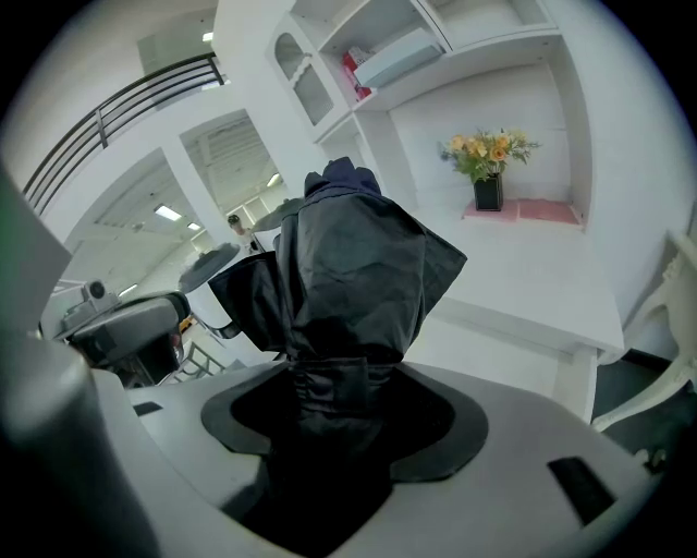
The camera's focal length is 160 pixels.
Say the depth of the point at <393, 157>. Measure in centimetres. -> about 62 centimetres
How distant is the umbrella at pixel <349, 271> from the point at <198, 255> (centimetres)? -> about 114 centimetres
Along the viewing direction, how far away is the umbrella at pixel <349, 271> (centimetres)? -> about 9 centimetres
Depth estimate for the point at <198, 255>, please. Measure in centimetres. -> about 79 centimetres
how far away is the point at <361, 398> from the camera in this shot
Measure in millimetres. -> about 83 millimetres
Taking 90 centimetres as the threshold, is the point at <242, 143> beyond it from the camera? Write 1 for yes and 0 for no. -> 1
